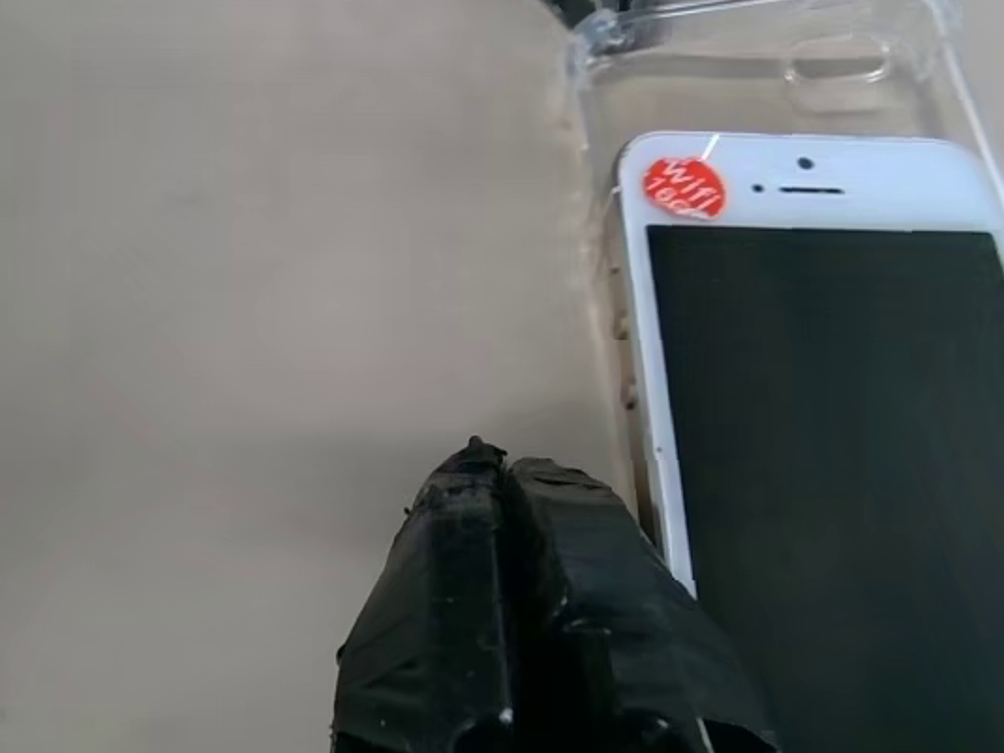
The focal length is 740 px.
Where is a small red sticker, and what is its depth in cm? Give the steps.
Pixel: (684, 186)
Endpoints: (642, 188), (723, 188)
Size in the image = 723 - 642 = 81 px
Physical size ≈ 1.2 cm
Distance from the camera = focal length · physical size / size in the image = 740 · 1.2 / 81 = 11.0 cm
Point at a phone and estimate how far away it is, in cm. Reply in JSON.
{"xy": [830, 368], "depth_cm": 9.9}
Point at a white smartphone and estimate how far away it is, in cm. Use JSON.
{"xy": [817, 194], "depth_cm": 10.4}
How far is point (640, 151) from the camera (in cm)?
10.3
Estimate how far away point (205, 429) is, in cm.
10.3
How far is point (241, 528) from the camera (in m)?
0.10
